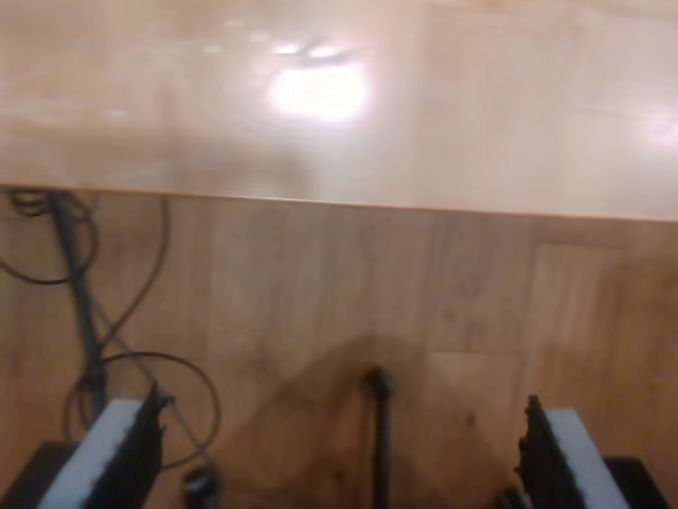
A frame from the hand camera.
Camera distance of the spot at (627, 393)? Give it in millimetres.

Looks like 1343 millimetres.

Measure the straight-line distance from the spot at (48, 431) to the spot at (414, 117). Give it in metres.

1.12 metres or so.

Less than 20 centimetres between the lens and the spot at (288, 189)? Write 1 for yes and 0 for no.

0

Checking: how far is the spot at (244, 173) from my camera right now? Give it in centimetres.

Around 33 centimetres.

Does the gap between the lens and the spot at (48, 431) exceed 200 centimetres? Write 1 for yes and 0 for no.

0

